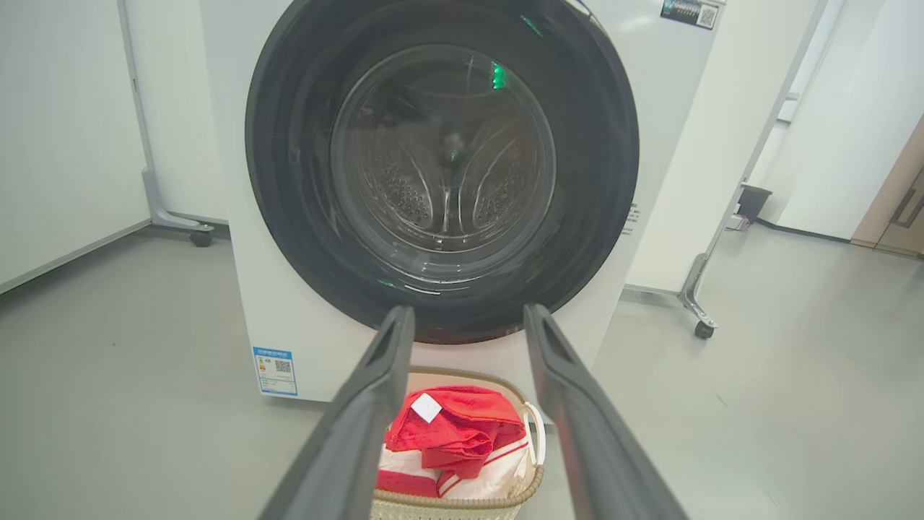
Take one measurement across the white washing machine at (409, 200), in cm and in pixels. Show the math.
Real span ≈ 60.8 cm
Opposite edges: (228, 200), (653, 200)
Span in pixels = 653 - 228 = 425 px
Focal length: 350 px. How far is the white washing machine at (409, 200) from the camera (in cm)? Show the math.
Distance from the camera = focal length × real span / span in pixels = 350 × 60.8 / 425 = 50.1 cm
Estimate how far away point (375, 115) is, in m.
0.483
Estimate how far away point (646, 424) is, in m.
0.831
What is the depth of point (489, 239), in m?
0.546
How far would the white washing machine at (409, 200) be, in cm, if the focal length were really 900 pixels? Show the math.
Distance from the camera = focal length × real span / span in pixels = 900 × 60.8 / 425 = 128.8 cm
